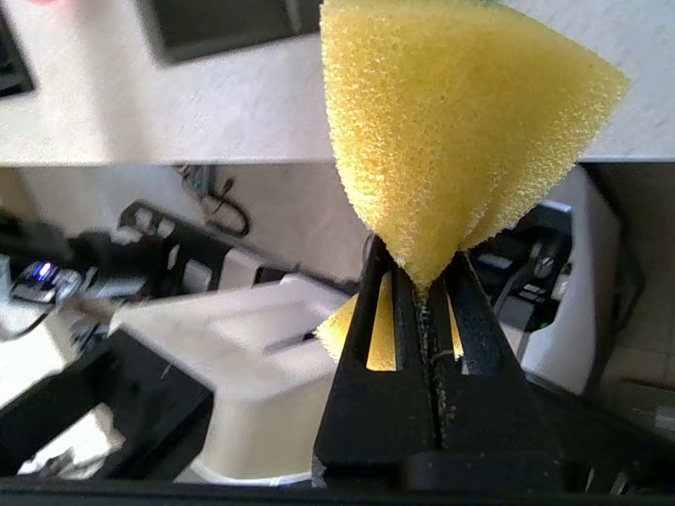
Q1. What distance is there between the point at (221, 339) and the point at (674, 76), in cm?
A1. 32.9cm

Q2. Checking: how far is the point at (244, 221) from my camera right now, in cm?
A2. 206.8cm

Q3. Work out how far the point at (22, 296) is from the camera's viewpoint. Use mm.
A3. 557mm

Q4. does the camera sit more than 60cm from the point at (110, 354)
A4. No

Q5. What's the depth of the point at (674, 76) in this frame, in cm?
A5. 23.7cm

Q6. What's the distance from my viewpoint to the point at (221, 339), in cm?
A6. 33.3cm

